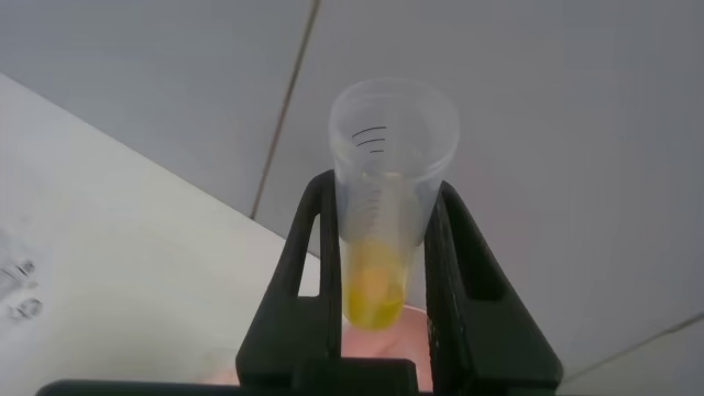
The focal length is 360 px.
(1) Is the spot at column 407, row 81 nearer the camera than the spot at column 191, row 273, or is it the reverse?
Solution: The spot at column 407, row 81
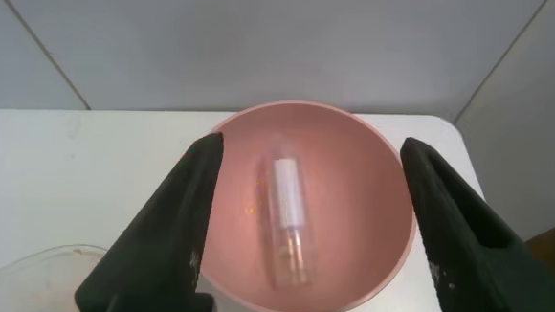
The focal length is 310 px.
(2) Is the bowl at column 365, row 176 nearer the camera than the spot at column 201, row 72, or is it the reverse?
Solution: The bowl at column 365, row 176
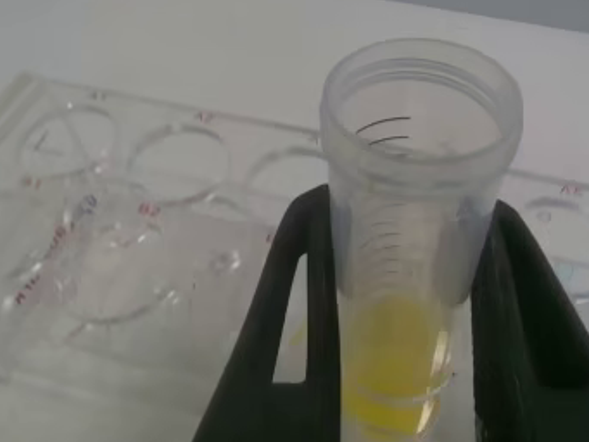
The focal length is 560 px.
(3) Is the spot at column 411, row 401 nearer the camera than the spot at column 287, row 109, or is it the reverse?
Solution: The spot at column 411, row 401
